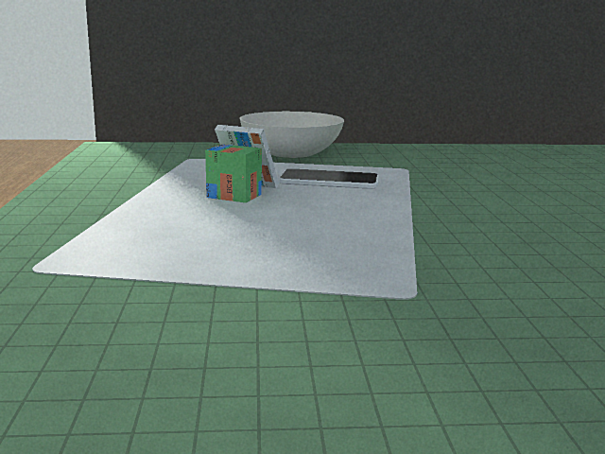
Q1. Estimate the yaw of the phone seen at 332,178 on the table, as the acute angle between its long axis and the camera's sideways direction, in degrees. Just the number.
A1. 9

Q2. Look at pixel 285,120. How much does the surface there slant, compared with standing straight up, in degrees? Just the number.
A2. 22

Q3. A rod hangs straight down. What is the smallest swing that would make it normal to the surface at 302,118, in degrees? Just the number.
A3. 71

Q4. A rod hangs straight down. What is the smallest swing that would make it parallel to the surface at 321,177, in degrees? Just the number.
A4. 88

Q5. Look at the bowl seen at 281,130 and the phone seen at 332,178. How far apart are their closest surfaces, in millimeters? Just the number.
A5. 79

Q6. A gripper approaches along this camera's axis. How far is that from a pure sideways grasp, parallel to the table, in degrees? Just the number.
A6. 18

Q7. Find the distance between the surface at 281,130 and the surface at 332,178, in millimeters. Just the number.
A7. 157

